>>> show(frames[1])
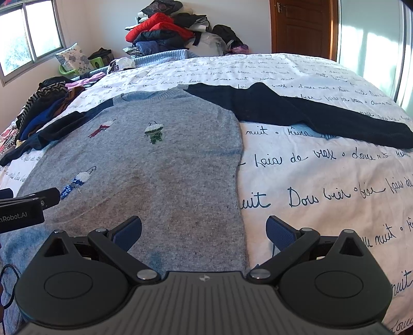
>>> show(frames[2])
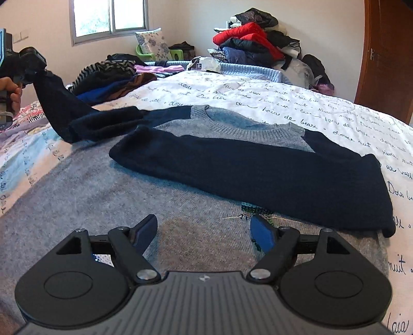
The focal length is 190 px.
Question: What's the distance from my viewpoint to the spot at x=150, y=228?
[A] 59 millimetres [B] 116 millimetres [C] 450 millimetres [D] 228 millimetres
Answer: [B] 116 millimetres

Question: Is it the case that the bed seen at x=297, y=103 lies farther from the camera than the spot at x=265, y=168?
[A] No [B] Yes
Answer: [B] Yes

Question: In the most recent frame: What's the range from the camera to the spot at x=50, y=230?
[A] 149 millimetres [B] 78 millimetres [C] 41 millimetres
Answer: [A] 149 millimetres

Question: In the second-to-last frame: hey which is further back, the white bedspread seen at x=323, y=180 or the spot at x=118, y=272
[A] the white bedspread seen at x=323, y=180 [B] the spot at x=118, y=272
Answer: [A] the white bedspread seen at x=323, y=180

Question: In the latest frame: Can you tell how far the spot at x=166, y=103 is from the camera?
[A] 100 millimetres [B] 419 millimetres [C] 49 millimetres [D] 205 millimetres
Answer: [B] 419 millimetres

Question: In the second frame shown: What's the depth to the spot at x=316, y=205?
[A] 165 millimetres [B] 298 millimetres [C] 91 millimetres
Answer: [A] 165 millimetres

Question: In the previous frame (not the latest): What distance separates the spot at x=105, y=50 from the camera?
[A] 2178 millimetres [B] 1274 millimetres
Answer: [A] 2178 millimetres

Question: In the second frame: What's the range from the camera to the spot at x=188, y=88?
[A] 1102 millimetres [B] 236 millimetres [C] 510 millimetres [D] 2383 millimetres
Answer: [C] 510 millimetres

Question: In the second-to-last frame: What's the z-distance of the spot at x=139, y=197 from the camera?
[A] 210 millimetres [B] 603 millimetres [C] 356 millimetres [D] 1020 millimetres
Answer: [A] 210 millimetres

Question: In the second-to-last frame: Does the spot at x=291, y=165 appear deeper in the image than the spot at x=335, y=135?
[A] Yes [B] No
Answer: [B] No

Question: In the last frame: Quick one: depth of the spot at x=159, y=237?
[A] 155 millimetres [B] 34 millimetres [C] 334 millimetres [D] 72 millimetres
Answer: [A] 155 millimetres

